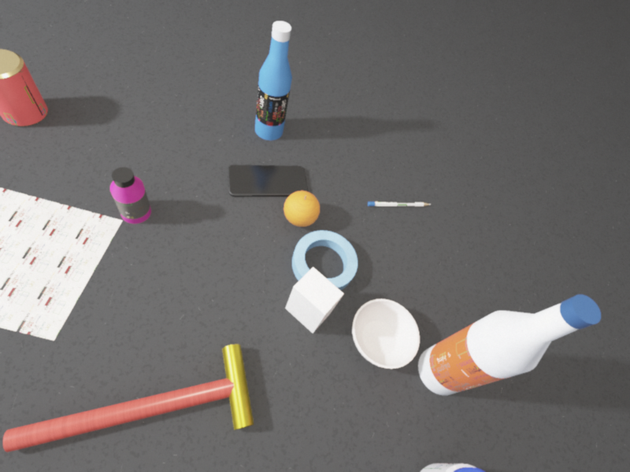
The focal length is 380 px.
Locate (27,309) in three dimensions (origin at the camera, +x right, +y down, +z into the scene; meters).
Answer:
(-0.415, 0.106, 0.549)

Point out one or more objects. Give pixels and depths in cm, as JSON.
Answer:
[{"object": "bottle", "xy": [501, 345], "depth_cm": 44.2}, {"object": "pencil", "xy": [397, 204], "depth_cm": 77.4}, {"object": "bowl", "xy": [385, 333], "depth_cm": 63.3}]

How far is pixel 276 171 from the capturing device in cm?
75.5

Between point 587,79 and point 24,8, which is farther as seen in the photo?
point 587,79

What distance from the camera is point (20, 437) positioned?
1.489 ft

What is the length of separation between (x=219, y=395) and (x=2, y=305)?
1.110 feet

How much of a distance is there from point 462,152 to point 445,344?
20.72 inches

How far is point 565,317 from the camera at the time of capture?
1.234 feet

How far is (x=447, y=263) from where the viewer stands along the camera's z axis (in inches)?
28.90

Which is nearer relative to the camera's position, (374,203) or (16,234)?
(16,234)

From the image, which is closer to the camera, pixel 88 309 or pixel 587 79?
pixel 88 309

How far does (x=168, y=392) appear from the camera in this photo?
513mm

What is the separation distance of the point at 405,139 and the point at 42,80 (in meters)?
0.775

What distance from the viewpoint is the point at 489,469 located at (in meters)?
0.563

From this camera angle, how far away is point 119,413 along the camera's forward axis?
1.593 ft

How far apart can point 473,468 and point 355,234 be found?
40.4 centimetres

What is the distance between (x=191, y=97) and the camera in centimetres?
82.3

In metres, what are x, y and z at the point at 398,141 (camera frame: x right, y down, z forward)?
(0.192, -0.220, 0.881)
